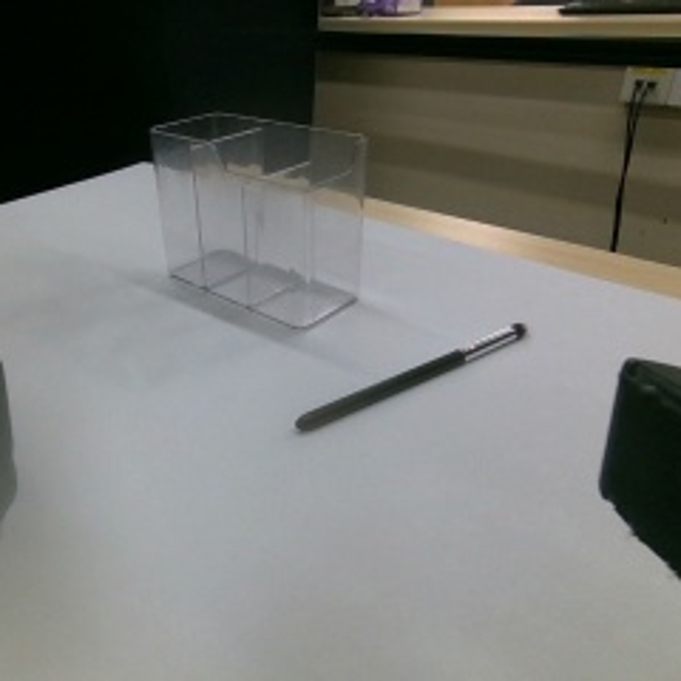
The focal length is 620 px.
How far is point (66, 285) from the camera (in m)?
0.430
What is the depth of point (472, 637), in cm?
19.1
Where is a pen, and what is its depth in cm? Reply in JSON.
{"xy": [446, 361], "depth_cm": 31.4}
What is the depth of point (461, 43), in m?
1.253
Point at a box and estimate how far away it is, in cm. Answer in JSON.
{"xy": [242, 205], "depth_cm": 34.6}
